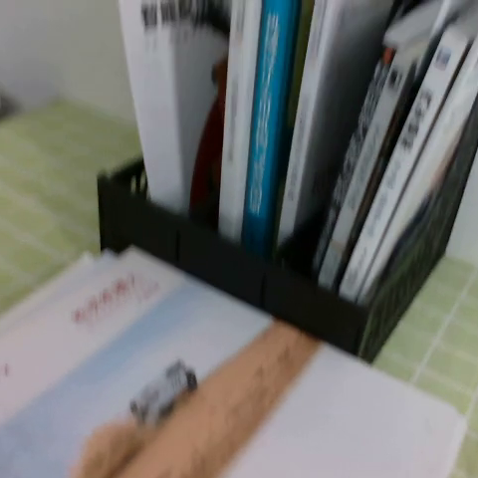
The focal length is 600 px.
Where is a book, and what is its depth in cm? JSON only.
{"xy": [453, 45], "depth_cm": 33.9}
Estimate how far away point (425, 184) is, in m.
0.44
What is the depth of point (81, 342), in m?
0.43
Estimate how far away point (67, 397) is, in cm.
38.7
